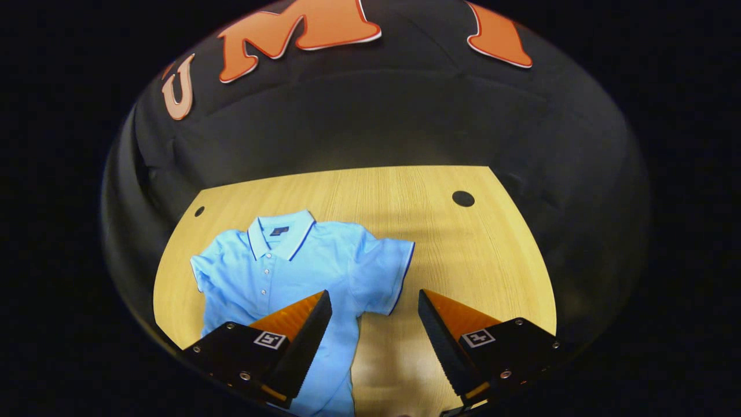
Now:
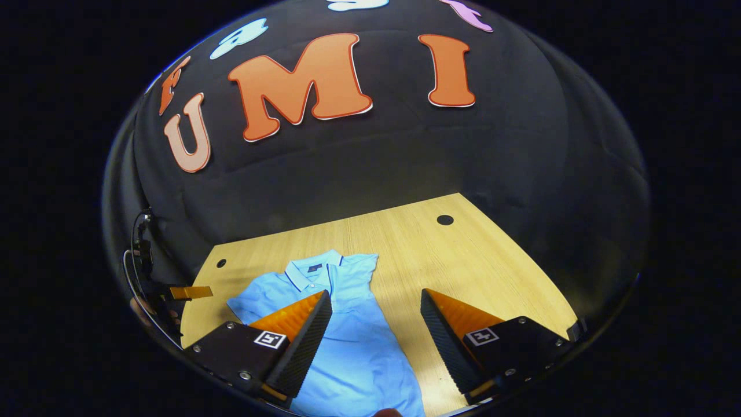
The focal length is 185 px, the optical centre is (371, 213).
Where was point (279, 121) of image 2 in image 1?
[257, 58]
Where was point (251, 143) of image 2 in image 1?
[227, 83]
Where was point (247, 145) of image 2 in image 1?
[224, 86]
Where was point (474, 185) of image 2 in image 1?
[509, 163]
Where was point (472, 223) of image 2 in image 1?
[494, 209]
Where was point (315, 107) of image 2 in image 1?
[301, 38]
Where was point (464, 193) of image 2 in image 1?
[494, 169]
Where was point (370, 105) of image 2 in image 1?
[378, 33]
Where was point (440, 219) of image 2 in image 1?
[456, 195]
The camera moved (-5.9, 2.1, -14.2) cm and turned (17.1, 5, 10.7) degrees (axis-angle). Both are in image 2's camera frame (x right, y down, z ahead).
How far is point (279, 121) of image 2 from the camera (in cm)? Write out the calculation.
In image 1: (257, 58)
Lens distortion: too large to triangulate
Estimated depth ≈ 38.2 cm
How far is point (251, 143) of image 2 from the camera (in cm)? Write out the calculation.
In image 1: (227, 83)
Lens distortion: too large to triangulate
Estimated depth ≈ 40.1 cm
